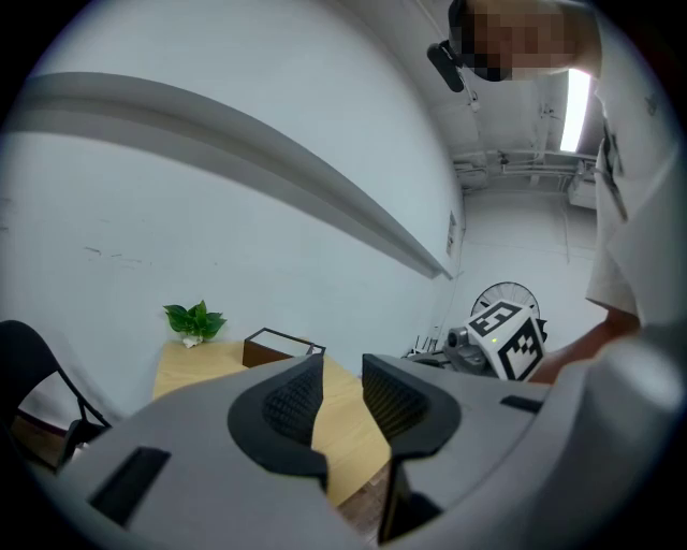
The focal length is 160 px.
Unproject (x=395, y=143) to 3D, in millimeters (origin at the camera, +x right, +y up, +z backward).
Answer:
(333, 844, -847)

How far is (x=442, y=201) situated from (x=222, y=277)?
2.05m

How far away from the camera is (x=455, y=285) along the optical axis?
234.1cm

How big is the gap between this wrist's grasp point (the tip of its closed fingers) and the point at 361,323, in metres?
1.04

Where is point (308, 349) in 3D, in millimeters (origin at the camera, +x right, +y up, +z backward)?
(-118, -253, -511)

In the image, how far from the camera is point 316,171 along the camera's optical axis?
60.8 centimetres

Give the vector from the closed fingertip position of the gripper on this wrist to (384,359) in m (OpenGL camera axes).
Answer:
(0.018, 0.001, 0.017)

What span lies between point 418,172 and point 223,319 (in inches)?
60.19

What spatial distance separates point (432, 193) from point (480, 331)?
159.0 cm

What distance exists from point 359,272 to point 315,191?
53.0 centimetres

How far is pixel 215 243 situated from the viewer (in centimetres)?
47.8

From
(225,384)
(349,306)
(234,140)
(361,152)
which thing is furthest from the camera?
(349,306)

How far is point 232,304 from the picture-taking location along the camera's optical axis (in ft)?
1.79

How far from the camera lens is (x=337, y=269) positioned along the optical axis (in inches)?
34.63

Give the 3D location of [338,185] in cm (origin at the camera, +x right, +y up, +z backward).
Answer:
(-2.3, 41.0, -68.7)

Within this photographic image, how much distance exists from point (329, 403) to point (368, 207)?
0.89 meters

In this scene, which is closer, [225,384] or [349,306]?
[225,384]

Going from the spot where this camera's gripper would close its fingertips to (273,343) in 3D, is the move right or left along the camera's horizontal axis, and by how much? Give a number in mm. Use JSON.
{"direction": "left", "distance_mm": 239}

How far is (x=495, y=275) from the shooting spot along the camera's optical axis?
77.65 inches

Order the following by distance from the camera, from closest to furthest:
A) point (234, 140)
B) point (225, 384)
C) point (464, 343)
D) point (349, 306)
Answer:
1. point (225, 384)
2. point (464, 343)
3. point (234, 140)
4. point (349, 306)

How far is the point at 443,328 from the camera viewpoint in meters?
2.27

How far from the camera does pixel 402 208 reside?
0.95 metres

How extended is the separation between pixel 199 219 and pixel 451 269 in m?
2.69

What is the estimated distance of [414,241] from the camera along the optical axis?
3.921 ft

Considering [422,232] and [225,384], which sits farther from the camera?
[422,232]

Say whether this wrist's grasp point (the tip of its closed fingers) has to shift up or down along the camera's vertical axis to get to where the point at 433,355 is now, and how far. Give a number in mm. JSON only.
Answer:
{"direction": "down", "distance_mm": 54}

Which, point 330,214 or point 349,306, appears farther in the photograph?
point 349,306
